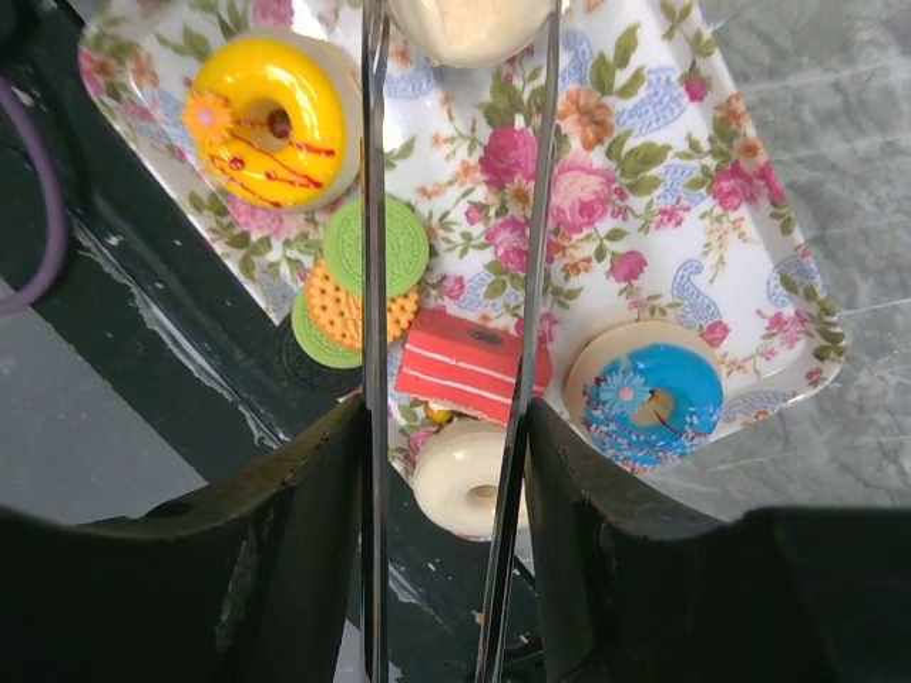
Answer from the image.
the yellow doughnut at pixel column 274, row 100 - width = 6.5 cm
shallower of the yellow doughnut at pixel column 274, row 100 and the white doughnut at pixel column 457, row 473 = The yellow doughnut
